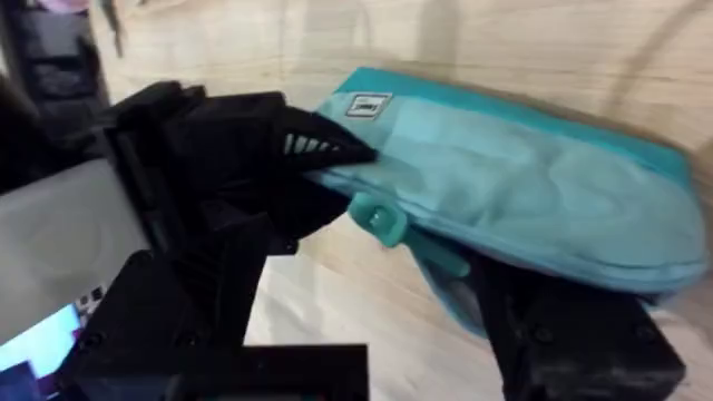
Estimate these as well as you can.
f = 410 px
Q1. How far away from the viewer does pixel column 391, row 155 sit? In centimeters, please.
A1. Approximately 21.3 cm

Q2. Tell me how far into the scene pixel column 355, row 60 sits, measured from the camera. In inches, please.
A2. Approximately 12.3 in

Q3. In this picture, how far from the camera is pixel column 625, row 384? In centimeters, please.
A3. Approximately 9.9 cm

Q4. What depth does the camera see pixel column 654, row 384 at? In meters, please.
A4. Approximately 0.099 m

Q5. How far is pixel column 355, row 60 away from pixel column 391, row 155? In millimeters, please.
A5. Approximately 131 mm

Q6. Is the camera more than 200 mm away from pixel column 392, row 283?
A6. Yep

